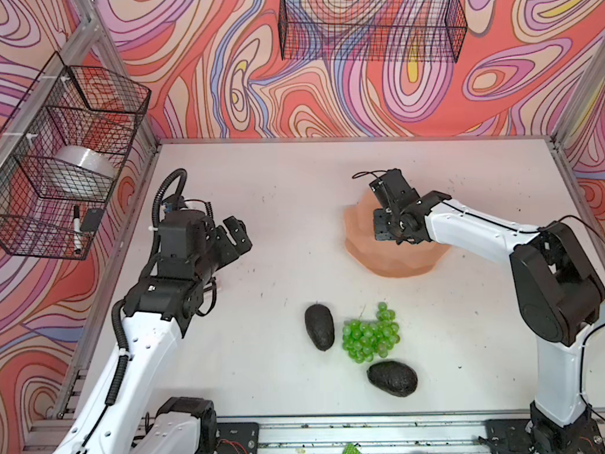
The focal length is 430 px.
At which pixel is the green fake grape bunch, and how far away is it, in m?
(364, 341), 0.805 m
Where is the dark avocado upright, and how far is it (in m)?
(319, 324), 0.840 m
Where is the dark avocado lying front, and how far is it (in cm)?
(396, 379), 77.4 cm
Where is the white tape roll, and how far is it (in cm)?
(91, 165), 73.7 cm
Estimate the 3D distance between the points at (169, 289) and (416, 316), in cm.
54.3
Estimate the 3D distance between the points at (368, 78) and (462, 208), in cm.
57.6
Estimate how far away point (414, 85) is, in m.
1.15
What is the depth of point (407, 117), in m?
1.23
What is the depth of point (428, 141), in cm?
127.0
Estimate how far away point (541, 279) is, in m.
0.52
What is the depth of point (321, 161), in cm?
132.9
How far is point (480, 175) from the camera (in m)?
1.16
